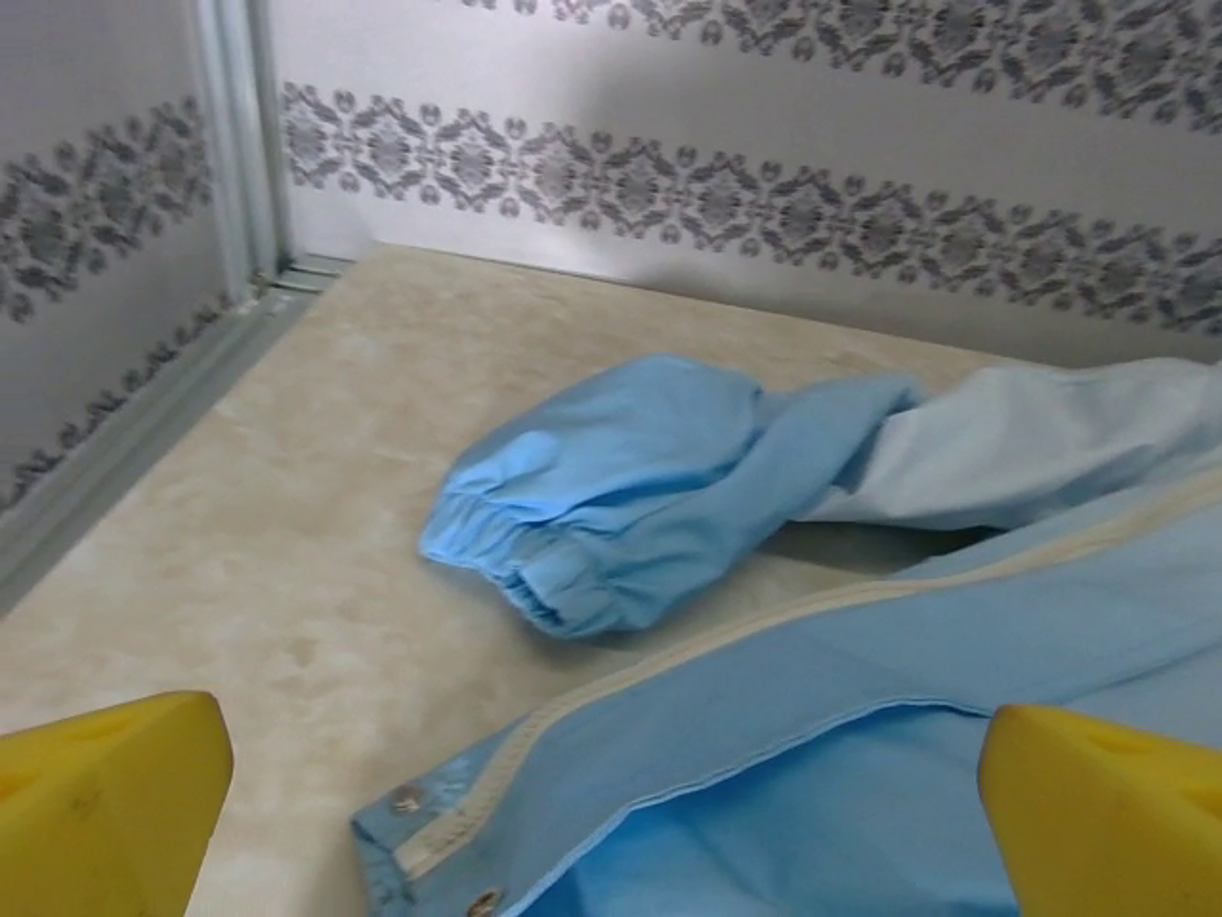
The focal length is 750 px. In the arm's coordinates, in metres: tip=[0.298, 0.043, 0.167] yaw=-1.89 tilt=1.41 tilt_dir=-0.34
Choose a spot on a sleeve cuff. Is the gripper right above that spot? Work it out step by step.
Sleeve cuff: pixel (543, 566)
Going straight down, the gripper lands: below the image
Gap right in the image ≈ -0.007 m
Gap up in the image ≈ 0.154 m
Image right, in the arm's axes = (cos(yaw), sin(yaw)) = (cos(-1.89), sin(-1.89)) = (-0.314, -0.949)
Image up, in the arm's axes = (-sin(yaw), cos(yaw)) = (0.949, -0.314)
Move = gap right · image right + gap up · image up = -0.007 · (-0.314, -0.949) + 0.154 · (0.949, -0.314) = (0.148, -0.042) m
Goal = tip + move = (0.298, 0.043) + (0.148, -0.042) = (0.446, 0.001) m
Length of the move = √(0.148² + (-0.042)²) = 0.154 m
Lined up (within 0.02 m)? 0.154 ≥ 0.02, so no
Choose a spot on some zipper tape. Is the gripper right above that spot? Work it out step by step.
Zipper tape: pixel (764, 619)
Going straight down, the gripper lands: below the image
Gap right in the image ≈ 0.068 m
Gap up in the image ≈ 0.119 m
Image right, in the arm's axes = (cos(yaw), sin(yaw)) = (cos(-1.89), sin(-1.89)) = (-0.314, -0.949)
Image up, in the arm's axes = (-sin(yaw), cos(yaw)) = (0.949, -0.314)
Move = gap right · image right + gap up · image up = 0.068 · (-0.314, -0.949) + 0.119 · (0.949, -0.314) = (0.092, -0.102) m
Goal = tip + move = (0.298, 0.043) + (0.092, -0.102) = (0.390, -0.059) m
Length of the move = √(0.092² + (-0.102)²) = 0.137 m
Lined up (within 0.02 m)? 0.137 ≥ 0.02, so no
